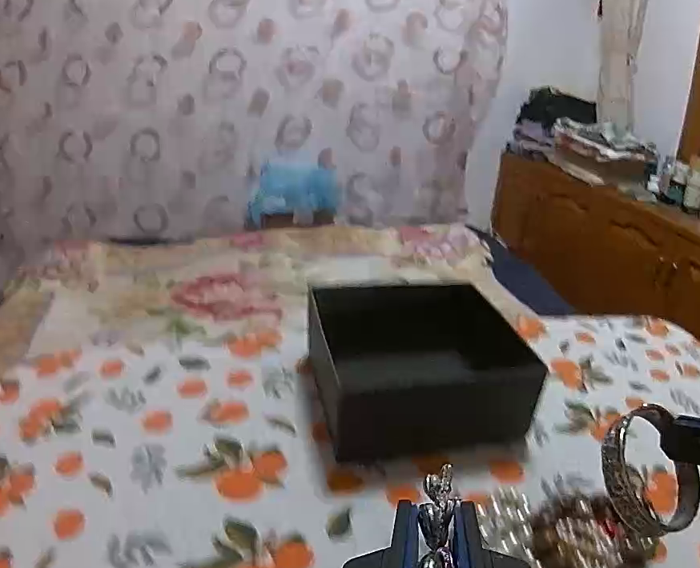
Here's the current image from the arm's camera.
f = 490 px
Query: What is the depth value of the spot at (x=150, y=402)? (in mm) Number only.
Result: 319
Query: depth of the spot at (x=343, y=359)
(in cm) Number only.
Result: 37
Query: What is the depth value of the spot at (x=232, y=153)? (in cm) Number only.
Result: 203
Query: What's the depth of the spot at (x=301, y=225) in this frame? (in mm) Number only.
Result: 1971
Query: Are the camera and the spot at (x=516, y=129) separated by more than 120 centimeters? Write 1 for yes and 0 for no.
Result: 1
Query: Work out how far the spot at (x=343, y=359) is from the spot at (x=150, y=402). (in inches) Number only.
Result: 6
